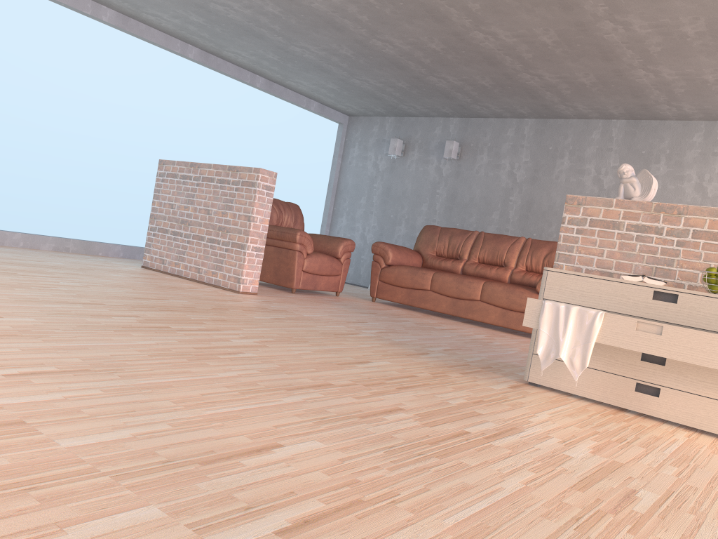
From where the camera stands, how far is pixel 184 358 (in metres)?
2.43

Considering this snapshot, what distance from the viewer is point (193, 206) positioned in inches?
221

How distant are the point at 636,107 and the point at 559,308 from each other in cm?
445

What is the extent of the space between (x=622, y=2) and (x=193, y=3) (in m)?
3.62

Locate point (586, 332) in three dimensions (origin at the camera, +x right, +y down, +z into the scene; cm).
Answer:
(103, 29, 282)

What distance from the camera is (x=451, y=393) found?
105 inches

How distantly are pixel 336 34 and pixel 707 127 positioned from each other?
3956 millimetres

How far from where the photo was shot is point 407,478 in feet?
5.08

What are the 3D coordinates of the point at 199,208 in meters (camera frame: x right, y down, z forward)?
(-1.43, -0.55, 5.57)

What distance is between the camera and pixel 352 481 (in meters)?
1.47

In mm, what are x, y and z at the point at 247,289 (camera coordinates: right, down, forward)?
(-936, 168, 5238)

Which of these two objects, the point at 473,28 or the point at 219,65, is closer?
the point at 473,28

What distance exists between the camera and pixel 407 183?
28.3 ft

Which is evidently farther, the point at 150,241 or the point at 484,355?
the point at 150,241

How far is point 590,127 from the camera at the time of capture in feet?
23.6

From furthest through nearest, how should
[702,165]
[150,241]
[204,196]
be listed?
[702,165] → [150,241] → [204,196]

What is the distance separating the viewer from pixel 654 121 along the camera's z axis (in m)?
6.78

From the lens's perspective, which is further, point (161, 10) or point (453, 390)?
point (161, 10)

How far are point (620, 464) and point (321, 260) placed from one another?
447cm

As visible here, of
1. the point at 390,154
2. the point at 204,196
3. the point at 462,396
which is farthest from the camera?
the point at 390,154

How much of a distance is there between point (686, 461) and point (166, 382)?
1.82m

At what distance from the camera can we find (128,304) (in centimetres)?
355

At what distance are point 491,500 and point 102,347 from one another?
160 cm
